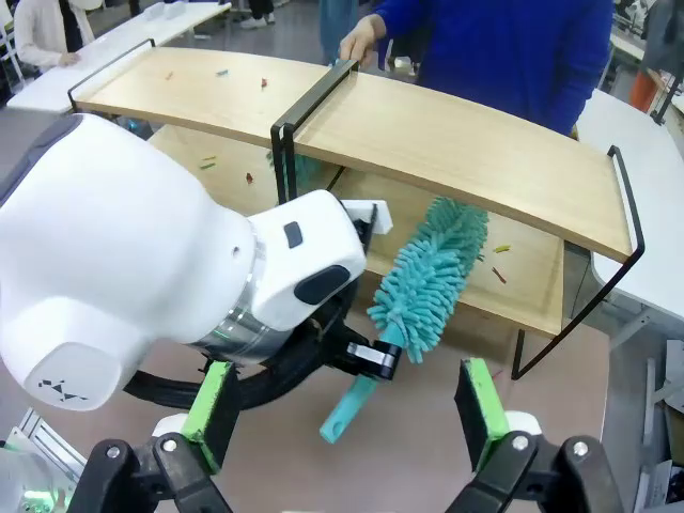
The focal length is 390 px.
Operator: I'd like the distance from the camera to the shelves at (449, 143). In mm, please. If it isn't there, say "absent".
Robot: 406 mm
